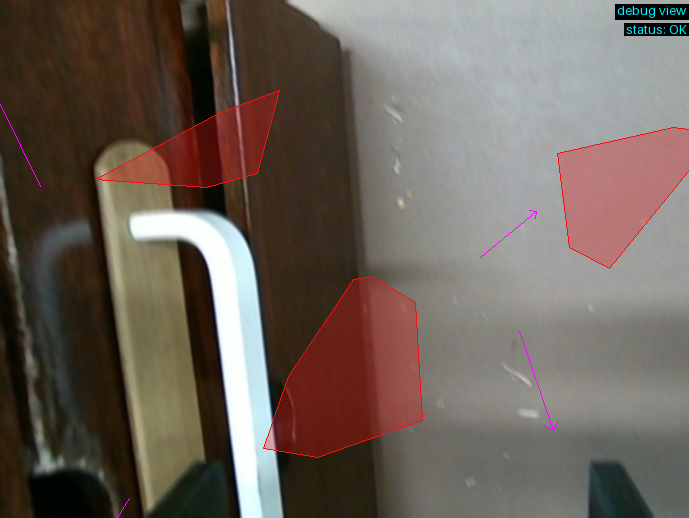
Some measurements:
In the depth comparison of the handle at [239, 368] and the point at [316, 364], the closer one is the handle at [239, 368].
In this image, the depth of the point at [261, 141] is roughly 8.9 inches.
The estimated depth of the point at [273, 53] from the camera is 9.3 inches.
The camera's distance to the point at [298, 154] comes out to 10.1 inches.
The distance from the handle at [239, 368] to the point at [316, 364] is 3.4 inches.
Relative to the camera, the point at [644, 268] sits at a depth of 10.9 inches.
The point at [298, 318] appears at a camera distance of 9.8 inches.
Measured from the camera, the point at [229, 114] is 8.3 inches away.
